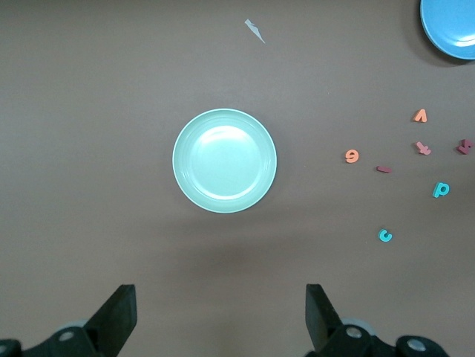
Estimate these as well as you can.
(1) Would a 300 millimeters slot accommodate the plate seen at 225,156 widthwise? Write 1 for yes and 0 for no.
Solution: 1
(2) Tell me the distance from the camera to the plate seen at 225,156. Tell me briefly.
Solution: 563 millimeters or so.
